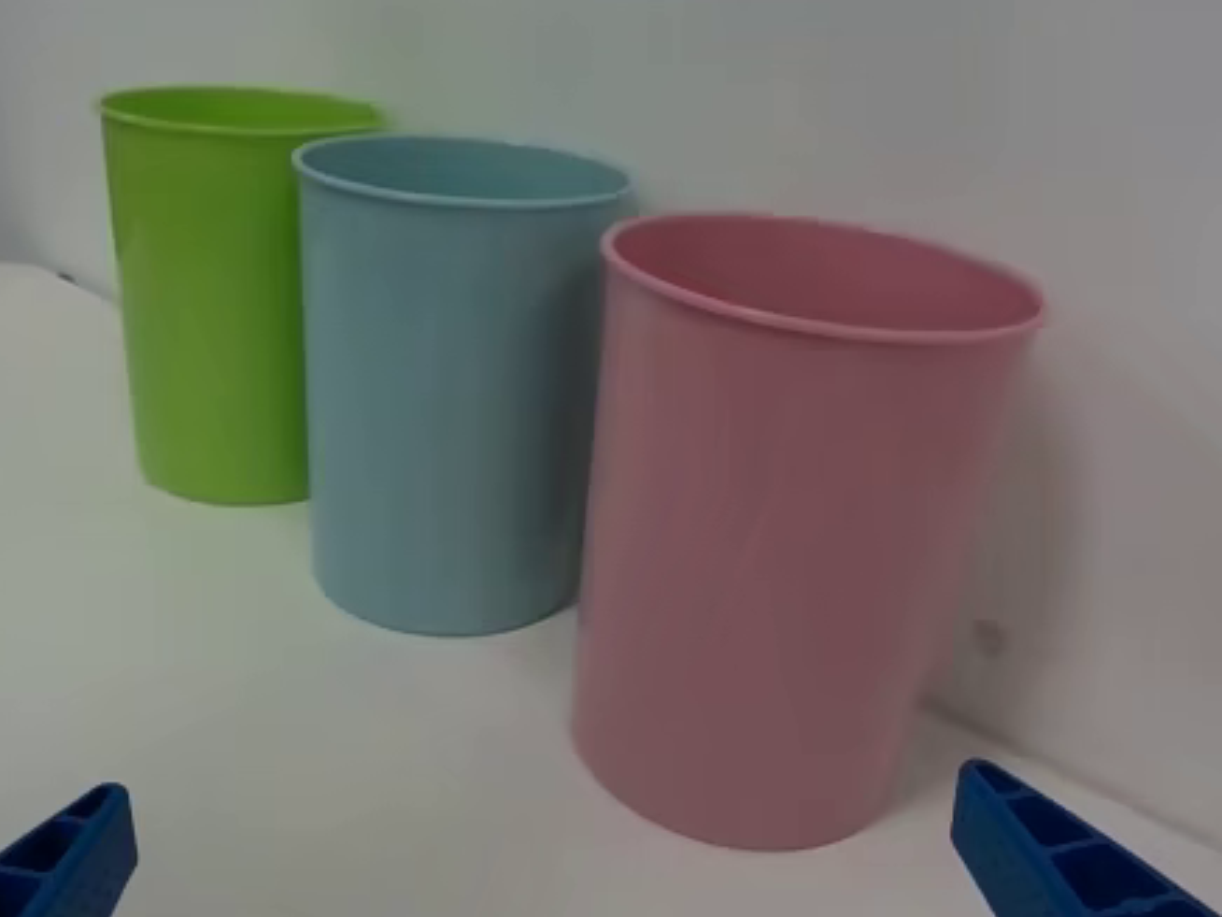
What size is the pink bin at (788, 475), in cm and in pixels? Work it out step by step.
True size ~ 26.4 cm
Opposite edges: (786, 847), (826, 226)
Size in pixels = sqrt((826 - 786)**2 + (847 - 226)**2) = 622 px
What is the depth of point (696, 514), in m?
0.390
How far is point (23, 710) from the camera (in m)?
0.484
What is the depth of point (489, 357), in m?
0.496
